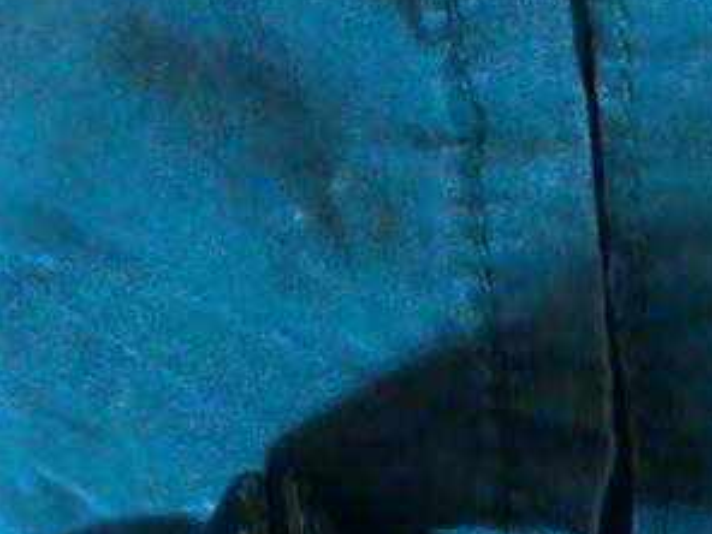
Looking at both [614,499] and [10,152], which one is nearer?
[614,499]

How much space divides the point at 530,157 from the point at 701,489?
3.3cm

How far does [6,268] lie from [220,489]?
47 millimetres

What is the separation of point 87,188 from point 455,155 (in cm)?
5.3

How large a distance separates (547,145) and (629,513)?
35 mm

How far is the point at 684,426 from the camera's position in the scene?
0.07m

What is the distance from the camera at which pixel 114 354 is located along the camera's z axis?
0.10 meters

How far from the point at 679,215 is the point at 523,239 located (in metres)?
0.01

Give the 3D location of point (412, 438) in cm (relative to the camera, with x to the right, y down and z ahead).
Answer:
(0.6, 1.8, 8.5)

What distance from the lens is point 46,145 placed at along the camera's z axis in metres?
0.11

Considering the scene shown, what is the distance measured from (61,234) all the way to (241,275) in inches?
1.24

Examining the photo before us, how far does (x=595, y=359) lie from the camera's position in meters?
0.07

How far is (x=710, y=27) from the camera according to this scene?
2.63 inches

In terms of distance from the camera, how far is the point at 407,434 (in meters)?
0.09

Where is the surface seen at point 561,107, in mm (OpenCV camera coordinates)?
(19, -15, 74)

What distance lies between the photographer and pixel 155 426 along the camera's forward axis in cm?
10.4

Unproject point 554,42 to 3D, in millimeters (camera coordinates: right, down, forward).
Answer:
(18, -21, 73)

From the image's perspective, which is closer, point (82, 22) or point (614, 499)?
point (614, 499)

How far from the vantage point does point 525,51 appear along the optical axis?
75mm

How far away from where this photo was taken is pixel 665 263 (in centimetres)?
7.2
